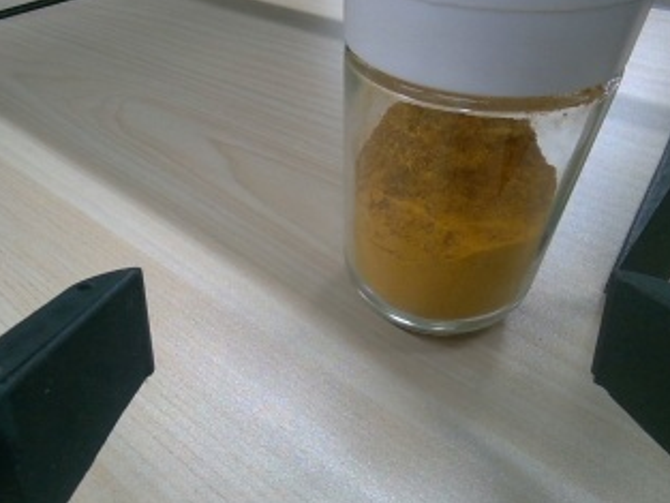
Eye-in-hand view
Question: Tell me the distance between the camera and the surface at (x=294, y=223). Give it in centimetres. Leave out the unit.
Answer: 21.3

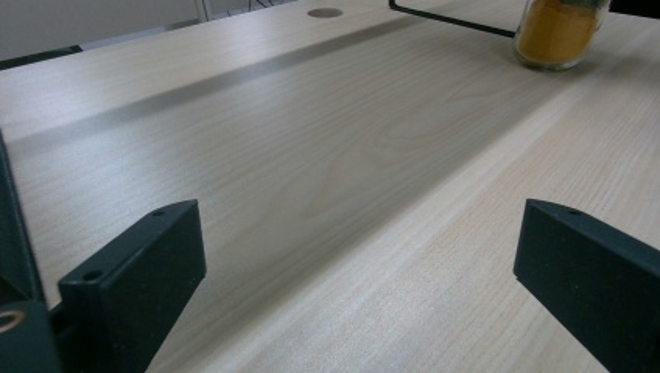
Question: Tell me the distance between the camera and the orange jar at (x=558, y=30). Give it in centimetres. Leave out the unit.
Answer: 30.9

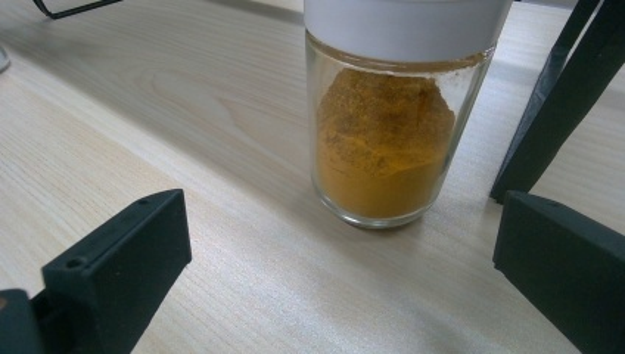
Question: Tell me the distance between the camera and the white cap at (x=406, y=27). Give it in centimetres. Leave out the unit.
Answer: 9.9

